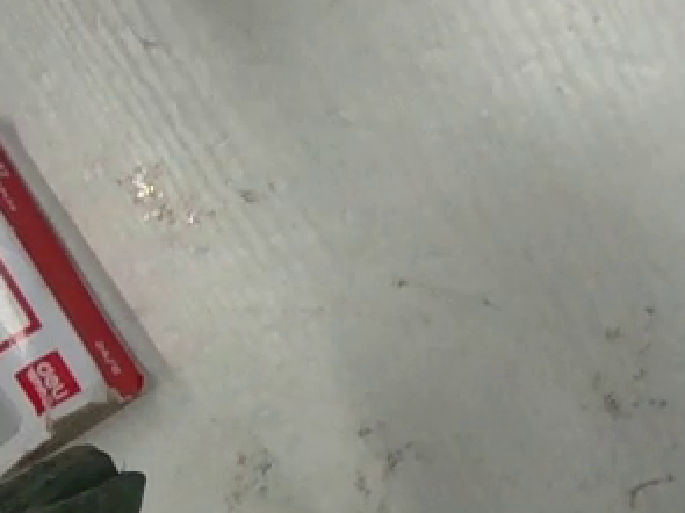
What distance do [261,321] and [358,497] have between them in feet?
0.14

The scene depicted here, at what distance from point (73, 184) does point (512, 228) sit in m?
0.09

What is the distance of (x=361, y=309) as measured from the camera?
0.694ft

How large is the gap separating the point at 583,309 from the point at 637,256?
0.01 meters

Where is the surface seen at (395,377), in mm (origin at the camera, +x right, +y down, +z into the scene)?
(12, 26, 211)

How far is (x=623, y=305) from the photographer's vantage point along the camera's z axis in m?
0.20

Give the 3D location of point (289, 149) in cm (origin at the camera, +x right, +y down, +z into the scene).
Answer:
(-1.0, -2.1, 21.2)

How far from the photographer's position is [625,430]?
7.96 inches

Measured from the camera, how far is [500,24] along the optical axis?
0.659 feet

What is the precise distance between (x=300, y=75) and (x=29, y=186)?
64 millimetres

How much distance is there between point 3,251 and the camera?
0.21m

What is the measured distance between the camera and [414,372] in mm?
210

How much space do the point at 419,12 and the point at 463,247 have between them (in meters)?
0.05

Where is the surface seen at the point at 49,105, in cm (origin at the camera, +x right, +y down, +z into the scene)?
(-6.1, -3.1, 22.2)

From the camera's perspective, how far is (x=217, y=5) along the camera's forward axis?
21.2 cm

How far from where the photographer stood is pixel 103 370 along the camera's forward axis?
0.21 meters

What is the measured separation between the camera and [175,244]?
0.717 ft
